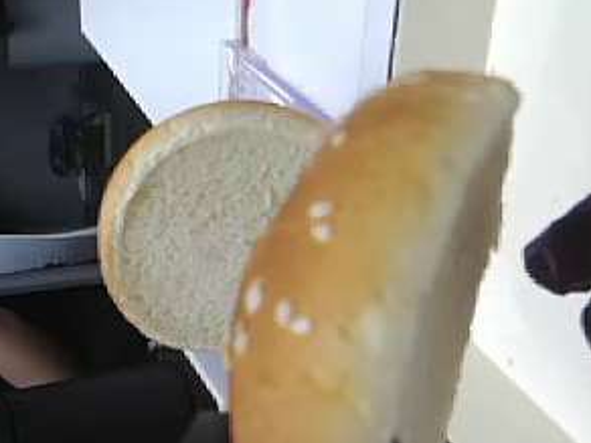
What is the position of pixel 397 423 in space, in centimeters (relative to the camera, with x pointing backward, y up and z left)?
(-9.6, -2.0, -1.0)

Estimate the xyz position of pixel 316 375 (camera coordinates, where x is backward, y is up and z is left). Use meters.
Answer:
(-0.090, -0.014, -0.002)

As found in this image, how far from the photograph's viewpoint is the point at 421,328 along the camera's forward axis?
96 mm

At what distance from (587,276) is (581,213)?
0.036ft

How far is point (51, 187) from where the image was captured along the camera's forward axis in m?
3.474

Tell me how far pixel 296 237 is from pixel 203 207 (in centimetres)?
21.6

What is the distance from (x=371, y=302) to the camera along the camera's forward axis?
90mm

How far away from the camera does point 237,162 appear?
30.6cm

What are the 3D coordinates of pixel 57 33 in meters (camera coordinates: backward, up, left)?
(-3.132, 0.596, 0.753)

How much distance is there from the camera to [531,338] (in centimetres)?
26.2

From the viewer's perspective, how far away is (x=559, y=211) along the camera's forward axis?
0.798 feet

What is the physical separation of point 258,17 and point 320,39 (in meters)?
0.063

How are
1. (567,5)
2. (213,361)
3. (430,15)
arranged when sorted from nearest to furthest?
1. (567,5)
2. (430,15)
3. (213,361)

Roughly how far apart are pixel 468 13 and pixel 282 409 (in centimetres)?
18.7

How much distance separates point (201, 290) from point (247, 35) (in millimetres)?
153

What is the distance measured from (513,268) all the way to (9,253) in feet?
5.248

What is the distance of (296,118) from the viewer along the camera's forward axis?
1.010 feet

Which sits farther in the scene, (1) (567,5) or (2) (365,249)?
(1) (567,5)

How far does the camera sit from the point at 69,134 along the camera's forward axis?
3.402 metres

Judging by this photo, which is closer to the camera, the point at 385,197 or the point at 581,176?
the point at 385,197

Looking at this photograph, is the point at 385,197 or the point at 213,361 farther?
the point at 213,361

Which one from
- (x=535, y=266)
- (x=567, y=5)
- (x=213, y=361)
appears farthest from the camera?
(x=213, y=361)

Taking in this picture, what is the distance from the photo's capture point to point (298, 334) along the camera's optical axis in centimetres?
9.1
